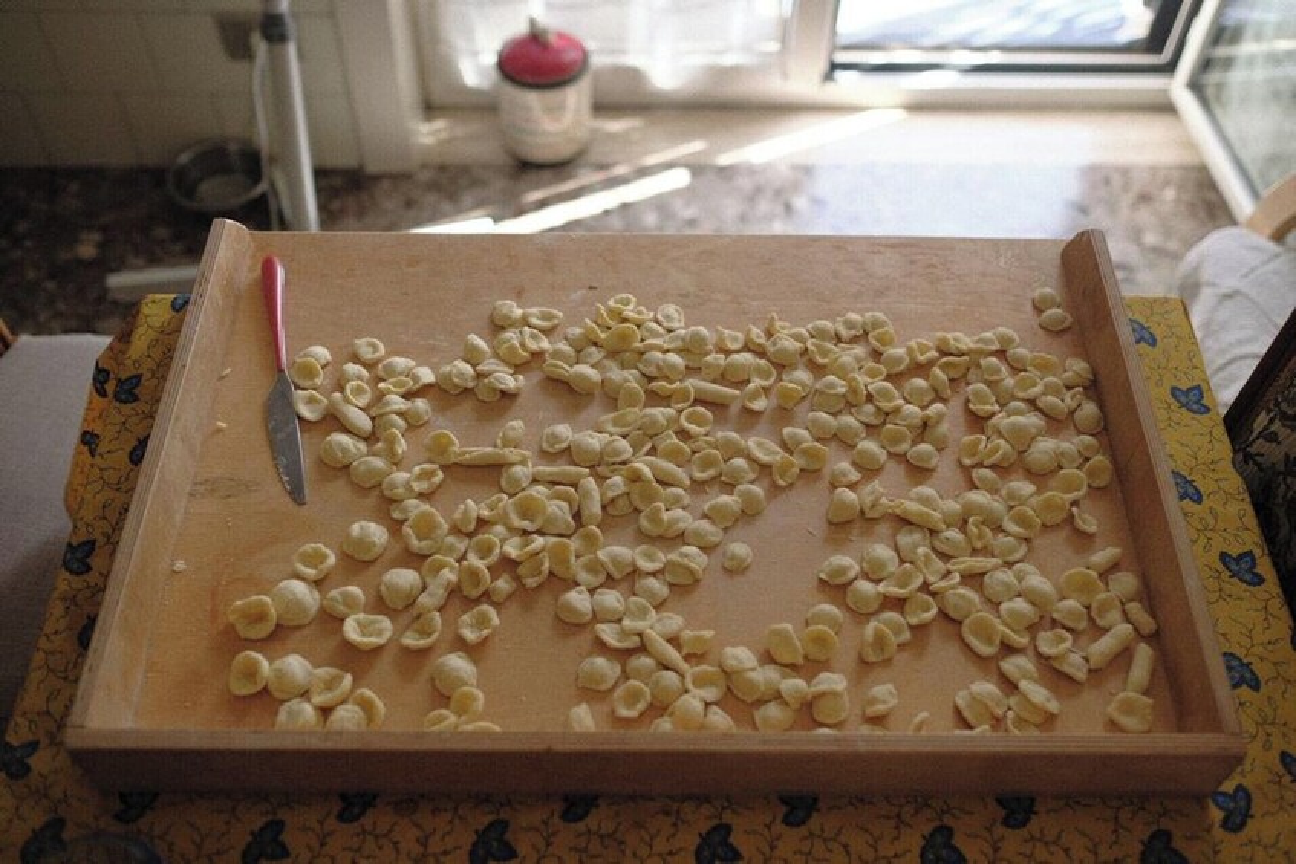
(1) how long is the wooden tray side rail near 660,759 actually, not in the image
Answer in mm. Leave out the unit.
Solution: 659
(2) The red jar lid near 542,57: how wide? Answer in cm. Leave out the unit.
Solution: 9.8
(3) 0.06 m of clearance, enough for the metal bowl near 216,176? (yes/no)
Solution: No.
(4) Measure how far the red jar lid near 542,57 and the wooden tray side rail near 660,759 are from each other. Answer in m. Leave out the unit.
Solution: 1.140
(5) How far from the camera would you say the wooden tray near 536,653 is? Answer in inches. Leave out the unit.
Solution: 42.5
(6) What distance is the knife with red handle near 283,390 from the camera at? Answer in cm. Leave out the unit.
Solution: 120.0
